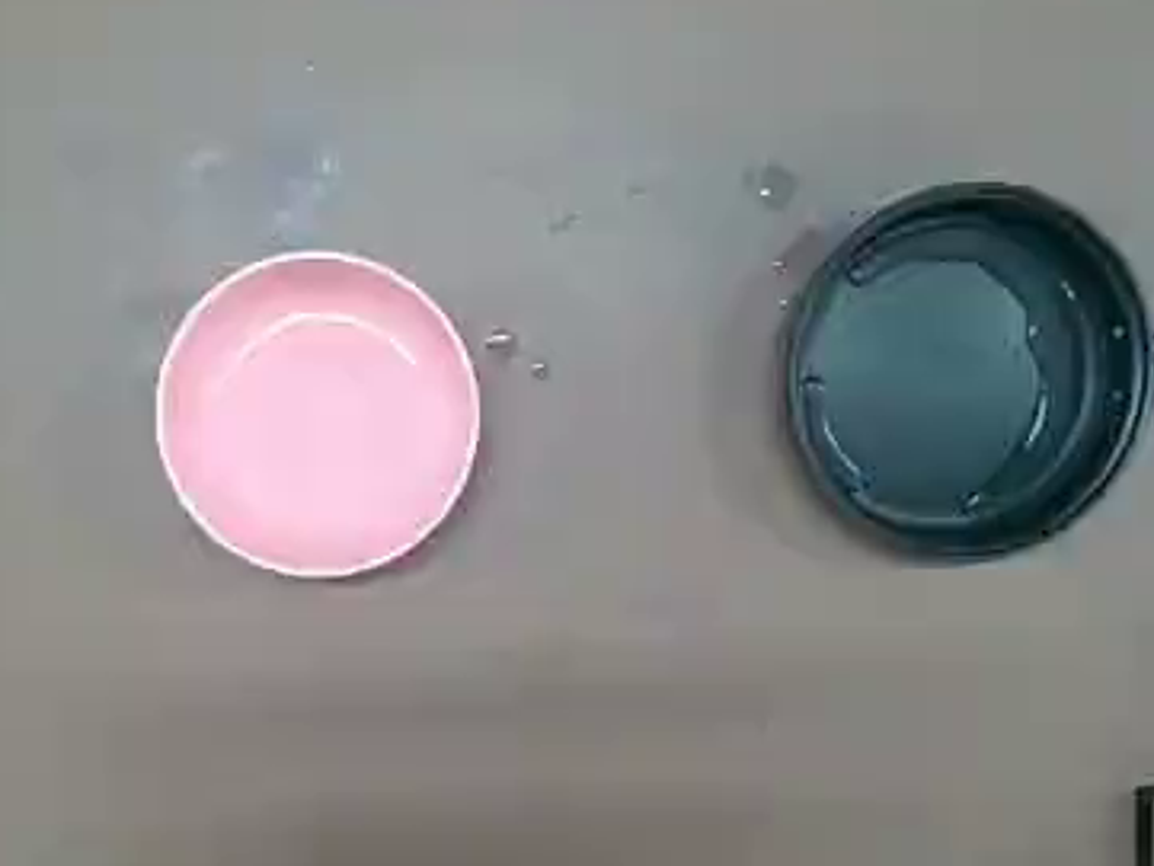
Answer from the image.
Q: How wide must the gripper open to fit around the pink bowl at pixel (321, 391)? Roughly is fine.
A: roughly 14 cm
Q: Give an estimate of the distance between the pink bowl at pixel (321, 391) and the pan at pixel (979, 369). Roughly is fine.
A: roughly 30 cm
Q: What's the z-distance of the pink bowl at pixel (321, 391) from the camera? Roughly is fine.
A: roughly 55 cm
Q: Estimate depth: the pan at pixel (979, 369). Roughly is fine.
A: roughly 57 cm
